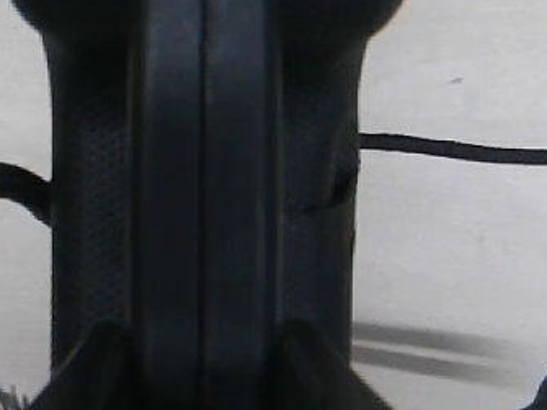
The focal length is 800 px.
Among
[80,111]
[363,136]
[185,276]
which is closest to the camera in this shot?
[185,276]

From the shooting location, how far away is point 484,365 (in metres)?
0.327

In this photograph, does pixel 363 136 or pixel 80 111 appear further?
pixel 363 136

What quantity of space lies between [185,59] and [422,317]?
0.784ft

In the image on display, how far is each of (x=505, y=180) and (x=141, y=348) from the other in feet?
0.802

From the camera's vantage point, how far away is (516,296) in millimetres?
326

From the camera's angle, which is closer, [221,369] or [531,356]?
[221,369]

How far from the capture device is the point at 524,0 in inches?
12.62

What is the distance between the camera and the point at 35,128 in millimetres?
319

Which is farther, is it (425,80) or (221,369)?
(425,80)

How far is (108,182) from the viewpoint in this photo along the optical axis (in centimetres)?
12.7

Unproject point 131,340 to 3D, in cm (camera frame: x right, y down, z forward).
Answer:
(-1.9, 1.8, 10.6)

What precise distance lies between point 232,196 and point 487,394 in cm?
25.0

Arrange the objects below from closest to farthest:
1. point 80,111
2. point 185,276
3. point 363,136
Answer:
point 185,276 → point 80,111 → point 363,136

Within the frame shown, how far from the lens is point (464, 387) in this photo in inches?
12.89

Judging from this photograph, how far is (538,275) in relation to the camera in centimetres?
32.6

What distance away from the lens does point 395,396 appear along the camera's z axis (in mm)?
327

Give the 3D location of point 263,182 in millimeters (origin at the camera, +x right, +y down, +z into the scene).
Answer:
(-1, -3, 107)

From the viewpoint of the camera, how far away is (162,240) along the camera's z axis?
0.105 metres

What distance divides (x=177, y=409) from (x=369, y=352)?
0.228 meters

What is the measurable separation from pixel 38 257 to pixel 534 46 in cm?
21.1

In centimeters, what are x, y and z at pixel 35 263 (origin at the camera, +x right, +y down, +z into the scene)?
(-9.7, 2.4, 32.1)

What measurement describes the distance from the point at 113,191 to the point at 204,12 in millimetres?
36
